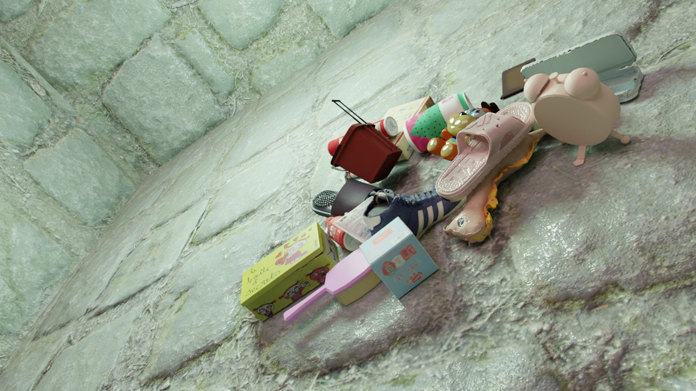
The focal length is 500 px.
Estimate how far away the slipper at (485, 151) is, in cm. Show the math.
Edge pixels: (529, 102), (438, 194)
Physical size across the view ≈ 23.8 cm
Size in pixels = √((529 − 438)² + (194 − 102)²) = 129 px
Distance = focal length × physical size ÷ size in pixels = 500 × 23.8 ÷ 129 = 92.2 cm
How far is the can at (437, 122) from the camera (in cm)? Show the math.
Edge pixels: (409, 144), (464, 93)
Physical size across the view ≈ 18.1 cm
Size in pixels = √((464 − 409)² + (144 − 93)²) = 75 px
Distance = focal length × physical size ÷ size in pixels = 500 × 18.1 ÷ 75 = 120.7 cm
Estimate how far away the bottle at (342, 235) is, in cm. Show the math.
Edge pixels: (328, 217), (353, 250)
Physical size across the view ≈ 9.4 cm
Size in pixels = √((353 − 328)² + (250 − 217)²) = 41 px
Distance = focal length × physical size ÷ size in pixels = 500 × 9.4 ÷ 41 = 114.6 cm
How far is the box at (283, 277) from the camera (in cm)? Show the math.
Edge pixels: (242, 306), (333, 242)
Physical size across the view ≈ 24.7 cm
Size in pixels = √((333 − 242)² + (306 − 242)²) = 111 px
Distance = focal length × physical size ÷ size in pixels = 500 × 24.7 ÷ 111 = 111.3 cm
